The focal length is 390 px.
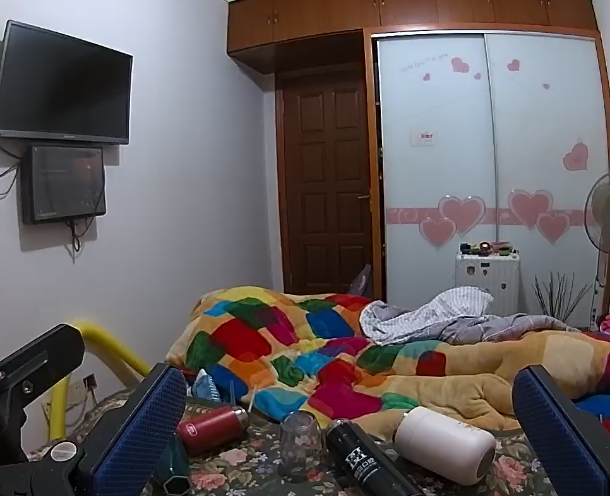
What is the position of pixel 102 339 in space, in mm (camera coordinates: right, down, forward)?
(-884, 383, 1499)

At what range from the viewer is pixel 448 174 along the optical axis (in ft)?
7.25

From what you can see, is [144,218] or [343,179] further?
[343,179]

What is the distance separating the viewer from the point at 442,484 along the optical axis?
44.9cm

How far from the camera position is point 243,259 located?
2.88 metres

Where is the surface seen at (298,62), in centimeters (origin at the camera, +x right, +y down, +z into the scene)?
(-8.0, -147.0, 287.1)

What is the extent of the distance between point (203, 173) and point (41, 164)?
126.0 cm

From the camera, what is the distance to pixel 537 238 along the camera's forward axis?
2.04m

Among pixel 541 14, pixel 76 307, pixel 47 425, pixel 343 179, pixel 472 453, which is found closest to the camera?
pixel 472 453

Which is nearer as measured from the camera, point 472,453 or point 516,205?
point 472,453

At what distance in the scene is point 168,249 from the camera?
2052 mm

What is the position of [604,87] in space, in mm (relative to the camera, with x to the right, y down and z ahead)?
(1805, -1024, 1734)

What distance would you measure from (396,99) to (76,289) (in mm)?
2035

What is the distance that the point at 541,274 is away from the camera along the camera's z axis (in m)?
2.04

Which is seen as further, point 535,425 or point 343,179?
point 343,179

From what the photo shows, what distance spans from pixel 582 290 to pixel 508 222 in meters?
0.64

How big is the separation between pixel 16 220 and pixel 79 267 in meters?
0.38

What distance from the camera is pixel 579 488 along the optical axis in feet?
0.21

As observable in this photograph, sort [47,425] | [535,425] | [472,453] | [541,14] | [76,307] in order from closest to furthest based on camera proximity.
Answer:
[535,425] → [472,453] → [47,425] → [76,307] → [541,14]

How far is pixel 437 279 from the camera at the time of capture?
2.30 metres

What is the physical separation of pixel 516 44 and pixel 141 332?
2695 mm

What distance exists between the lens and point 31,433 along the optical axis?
1108 mm

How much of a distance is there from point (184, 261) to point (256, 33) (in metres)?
1.64
